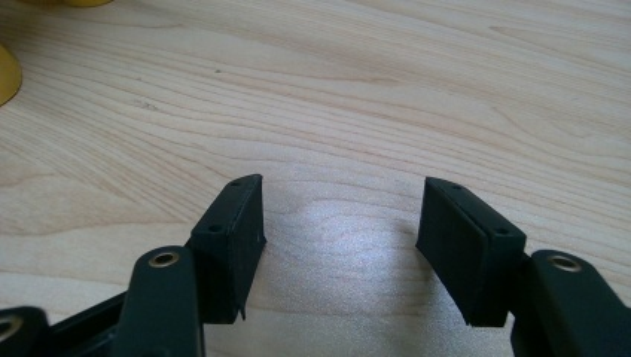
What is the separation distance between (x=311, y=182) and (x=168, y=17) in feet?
0.419

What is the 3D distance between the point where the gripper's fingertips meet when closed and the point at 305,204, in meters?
0.013

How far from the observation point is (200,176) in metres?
0.121

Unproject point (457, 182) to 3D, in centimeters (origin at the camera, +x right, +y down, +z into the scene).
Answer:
(5.5, 0.2, 12.3)

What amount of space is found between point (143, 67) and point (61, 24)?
60 millimetres

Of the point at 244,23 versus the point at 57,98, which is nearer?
the point at 57,98

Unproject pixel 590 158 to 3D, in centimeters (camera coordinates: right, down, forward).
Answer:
(11.3, -0.8, 13.1)

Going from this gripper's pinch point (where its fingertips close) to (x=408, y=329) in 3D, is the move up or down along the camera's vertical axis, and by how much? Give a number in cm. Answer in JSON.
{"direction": "down", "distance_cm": 3.9}

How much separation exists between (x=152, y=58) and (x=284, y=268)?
0.121 m

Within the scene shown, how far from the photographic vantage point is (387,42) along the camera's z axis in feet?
0.544

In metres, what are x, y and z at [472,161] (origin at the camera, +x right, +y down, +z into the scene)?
(0.063, -0.007, 0.129)

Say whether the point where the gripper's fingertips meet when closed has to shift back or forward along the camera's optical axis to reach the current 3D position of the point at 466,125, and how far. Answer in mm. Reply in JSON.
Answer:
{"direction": "forward", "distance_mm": 26}

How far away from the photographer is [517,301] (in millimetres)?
67

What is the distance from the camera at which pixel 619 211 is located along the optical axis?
0.119 metres

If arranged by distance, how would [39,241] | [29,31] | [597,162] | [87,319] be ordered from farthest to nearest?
[29,31]
[597,162]
[39,241]
[87,319]

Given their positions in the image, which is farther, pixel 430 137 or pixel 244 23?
pixel 244 23

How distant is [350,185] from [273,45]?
0.087 m

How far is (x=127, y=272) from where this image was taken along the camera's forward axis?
10.2 centimetres

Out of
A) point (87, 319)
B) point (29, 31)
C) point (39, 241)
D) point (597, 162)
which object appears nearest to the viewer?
point (87, 319)

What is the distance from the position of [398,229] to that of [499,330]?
41 millimetres

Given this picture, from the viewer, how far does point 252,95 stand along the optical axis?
5.65 inches

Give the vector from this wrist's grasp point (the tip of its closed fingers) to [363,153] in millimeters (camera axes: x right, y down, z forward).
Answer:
(11, -16, 17)

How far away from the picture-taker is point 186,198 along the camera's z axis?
116mm

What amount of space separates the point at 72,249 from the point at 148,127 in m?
0.053

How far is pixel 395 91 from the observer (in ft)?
0.484

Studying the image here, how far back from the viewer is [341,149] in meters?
0.130
